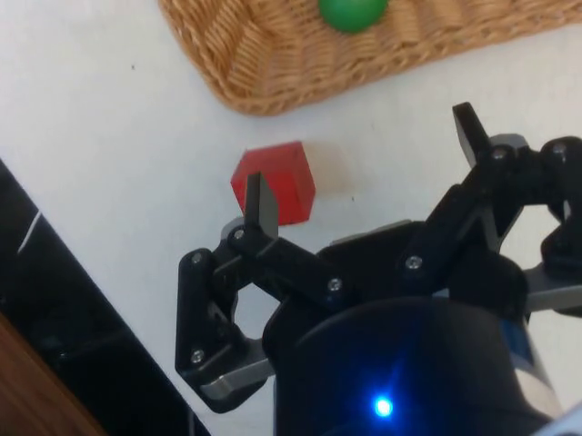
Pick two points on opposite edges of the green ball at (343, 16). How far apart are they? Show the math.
Physical span ≈ 3.6 cm
Endpoints: (323, 16), (380, 16)
Span in pixels = 380 − 323 = 57 px
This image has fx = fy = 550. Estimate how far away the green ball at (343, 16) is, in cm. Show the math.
Distance from the camera = focal length × physical span ÷ span in pixels = 550 × 3.6 ÷ 57 = 34.7 cm
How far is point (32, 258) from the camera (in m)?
0.66
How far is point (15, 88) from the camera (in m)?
0.45
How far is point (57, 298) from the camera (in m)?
0.70
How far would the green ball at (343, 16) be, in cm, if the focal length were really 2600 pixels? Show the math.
Distance from the camera = focal length × physical span ÷ span in pixels = 2600 × 3.6 ÷ 57 = 164.2 cm
